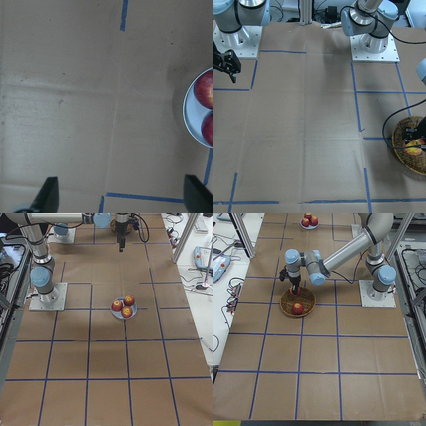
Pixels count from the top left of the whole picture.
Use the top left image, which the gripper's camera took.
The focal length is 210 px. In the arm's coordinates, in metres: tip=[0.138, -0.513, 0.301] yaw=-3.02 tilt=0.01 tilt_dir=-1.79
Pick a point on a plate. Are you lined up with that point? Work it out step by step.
Plate: at (190, 120)
Going straight down, the gripper lands at: (110, 121)
Error right in the picture ~ 0.179 m
Error up in the picture ~ 0.001 m
Picture right, in the arm's axes = (cos(yaw), sin(yaw)) = (cos(-3.02), sin(-3.02)) = (-0.993, -0.121)
Picture up, in the arm's axes = (-sin(yaw), cos(yaw)) = (0.121, -0.993)
Move = error right * picture right + error up * picture up = 0.179 * (-0.993, -0.121) + 0.001 * (0.121, -0.993) = (-0.178, -0.023) m
New position = tip + move = (0.138, -0.513) + (-0.178, -0.023) = (-0.040, -0.536) m
Length of the move = sqrt((-0.178)**2 + (-0.023)**2) = 0.179 m
Lined up (within 0.02 m)? 0.179 >= 0.02, so no
